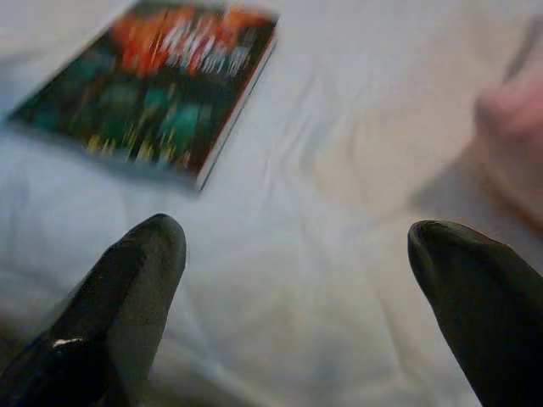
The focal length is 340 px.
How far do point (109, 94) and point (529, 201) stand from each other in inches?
10.83

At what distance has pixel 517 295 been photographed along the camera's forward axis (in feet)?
0.206

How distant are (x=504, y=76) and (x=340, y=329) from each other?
0.932ft

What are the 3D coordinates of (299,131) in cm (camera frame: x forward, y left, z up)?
(25.8, -2.2, 5.1)

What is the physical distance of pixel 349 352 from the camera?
20.3 centimetres

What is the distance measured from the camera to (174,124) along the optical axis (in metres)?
0.236

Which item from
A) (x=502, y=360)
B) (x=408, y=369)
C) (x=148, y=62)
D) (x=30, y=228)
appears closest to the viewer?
(x=502, y=360)

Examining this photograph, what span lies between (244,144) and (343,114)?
0.080 m

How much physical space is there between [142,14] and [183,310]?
0.253m

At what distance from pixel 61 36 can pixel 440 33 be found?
34.8cm

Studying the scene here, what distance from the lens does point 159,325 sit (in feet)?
0.263

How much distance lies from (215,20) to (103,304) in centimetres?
30.1

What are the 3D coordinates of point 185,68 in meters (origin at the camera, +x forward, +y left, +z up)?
(0.267, 0.065, 0.102)

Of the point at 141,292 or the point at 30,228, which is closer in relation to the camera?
the point at 141,292

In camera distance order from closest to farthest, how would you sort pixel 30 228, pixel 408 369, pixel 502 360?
pixel 502 360 < pixel 408 369 < pixel 30 228

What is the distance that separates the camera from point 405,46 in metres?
0.327

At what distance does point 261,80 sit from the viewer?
0.285m

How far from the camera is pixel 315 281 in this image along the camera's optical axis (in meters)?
0.209

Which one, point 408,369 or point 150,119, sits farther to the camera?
point 150,119

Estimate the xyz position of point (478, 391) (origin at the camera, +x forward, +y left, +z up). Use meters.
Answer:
(0.074, -0.044, -0.040)

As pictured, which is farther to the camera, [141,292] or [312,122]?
[312,122]

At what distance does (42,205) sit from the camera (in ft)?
0.743

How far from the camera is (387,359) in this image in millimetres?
199
